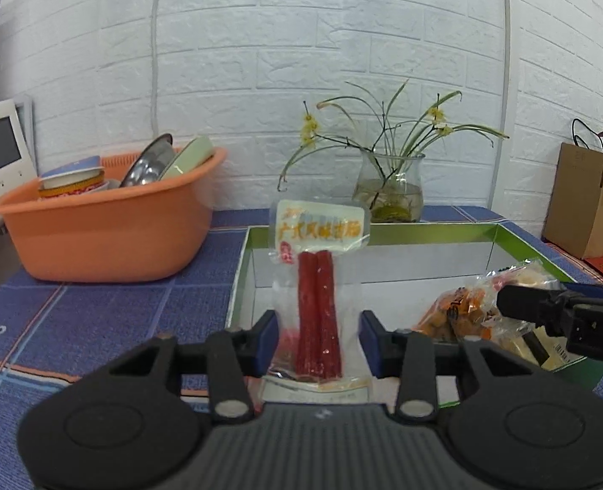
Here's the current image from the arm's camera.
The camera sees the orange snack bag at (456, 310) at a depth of 226 millimeters.
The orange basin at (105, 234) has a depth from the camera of 278 millimeters.
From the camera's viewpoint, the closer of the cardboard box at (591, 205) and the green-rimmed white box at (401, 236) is the green-rimmed white box.
